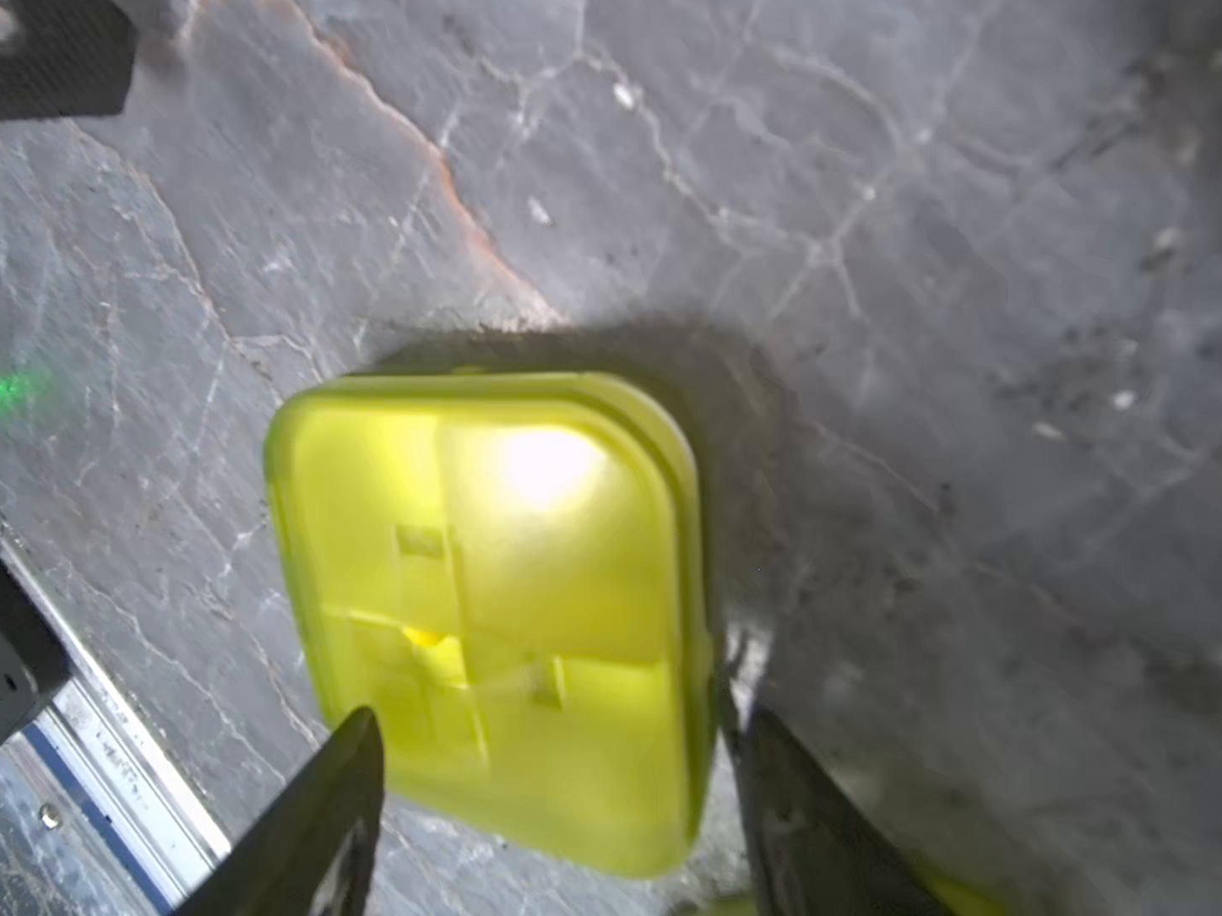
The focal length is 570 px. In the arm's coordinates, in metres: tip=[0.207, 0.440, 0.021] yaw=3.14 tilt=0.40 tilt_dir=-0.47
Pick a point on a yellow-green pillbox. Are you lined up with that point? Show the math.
Yellow-green pillbox: at (491, 571)
Where the gripper would land: (574, 734)
Offset right in the picture ≈ -0.009 m
Offset up in the picture ≈ 0.033 m
Picture right, in the arm's axes = (cos(yaw), sin(yaw)) = (cos(3.14), sin(3.14)) = (-1.000, 0.002)
Picture up, in the arm's axes = (-sin(yaw), cos(yaw)) = (-0.002, -1.000)
Move = offset right · picture right + offset up · picture up = -0.009 · (-1.000, 0.002) + 0.033 · (-0.002, -1.000) = (0.009, -0.033) m
Target = tip + move = (0.207, 0.440) + (0.009, -0.033) = (0.216, 0.407) m
Length of the move = √(0.009² + (-0.033)²) = 0.034 m
Lined up (within 0.02 m)? 0.034 ≥ 0.02, so no
